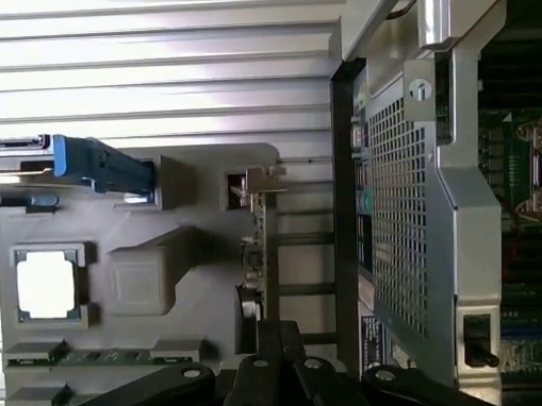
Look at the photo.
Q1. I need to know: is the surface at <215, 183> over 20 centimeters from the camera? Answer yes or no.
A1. Yes.

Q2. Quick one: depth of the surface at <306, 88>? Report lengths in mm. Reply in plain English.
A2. The depth of the surface at <306, 88> is 327 millimeters.

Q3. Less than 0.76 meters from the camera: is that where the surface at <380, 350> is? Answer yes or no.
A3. Yes.

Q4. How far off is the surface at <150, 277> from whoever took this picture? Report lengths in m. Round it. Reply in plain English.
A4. The camera sees the surface at <150, 277> at a depth of 0.18 meters.

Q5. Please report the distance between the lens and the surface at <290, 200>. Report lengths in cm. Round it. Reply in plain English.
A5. The z-distance from the camera to the surface at <290, 200> is 33 centimeters.

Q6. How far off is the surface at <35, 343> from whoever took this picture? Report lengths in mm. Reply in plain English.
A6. The distance from the camera to the surface at <35, 343> is 308 millimeters.

